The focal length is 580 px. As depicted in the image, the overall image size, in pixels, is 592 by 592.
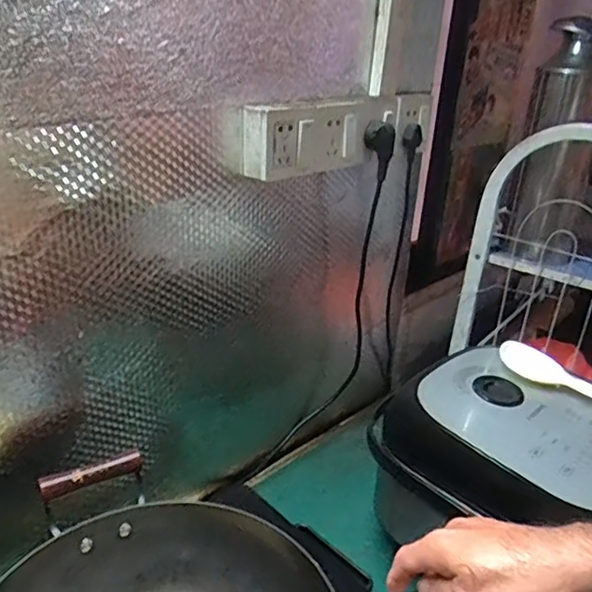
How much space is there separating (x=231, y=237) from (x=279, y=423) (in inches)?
14.90

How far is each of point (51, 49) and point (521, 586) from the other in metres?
0.581

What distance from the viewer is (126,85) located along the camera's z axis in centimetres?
60.2

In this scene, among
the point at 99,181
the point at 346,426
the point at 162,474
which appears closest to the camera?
the point at 99,181

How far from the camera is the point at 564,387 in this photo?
0.761 metres

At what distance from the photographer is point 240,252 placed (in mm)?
805

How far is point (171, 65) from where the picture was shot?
0.636 meters

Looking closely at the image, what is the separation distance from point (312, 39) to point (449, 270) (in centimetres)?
68.7

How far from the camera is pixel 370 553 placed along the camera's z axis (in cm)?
83.0

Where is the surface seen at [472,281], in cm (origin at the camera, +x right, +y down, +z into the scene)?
(34.2, -2.8, 111.7)

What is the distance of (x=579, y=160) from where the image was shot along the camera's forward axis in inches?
40.27

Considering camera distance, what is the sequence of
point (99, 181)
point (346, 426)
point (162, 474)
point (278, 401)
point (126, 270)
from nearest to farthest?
point (99, 181)
point (126, 270)
point (162, 474)
point (278, 401)
point (346, 426)

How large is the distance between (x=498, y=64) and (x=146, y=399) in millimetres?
957

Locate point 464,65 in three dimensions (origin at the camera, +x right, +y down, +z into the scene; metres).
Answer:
(0.320, -0.437, 1.098)

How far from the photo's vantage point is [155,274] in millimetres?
707

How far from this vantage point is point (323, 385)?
1.058m

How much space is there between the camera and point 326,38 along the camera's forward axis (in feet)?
2.608

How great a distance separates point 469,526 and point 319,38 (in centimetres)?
63.8

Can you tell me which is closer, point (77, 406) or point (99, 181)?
point (99, 181)

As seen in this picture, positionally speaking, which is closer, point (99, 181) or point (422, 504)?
point (99, 181)

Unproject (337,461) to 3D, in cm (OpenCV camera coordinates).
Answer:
(7.1, 28.3, 98.9)

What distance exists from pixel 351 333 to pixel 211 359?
0.300 m

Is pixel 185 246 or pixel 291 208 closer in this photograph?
pixel 185 246
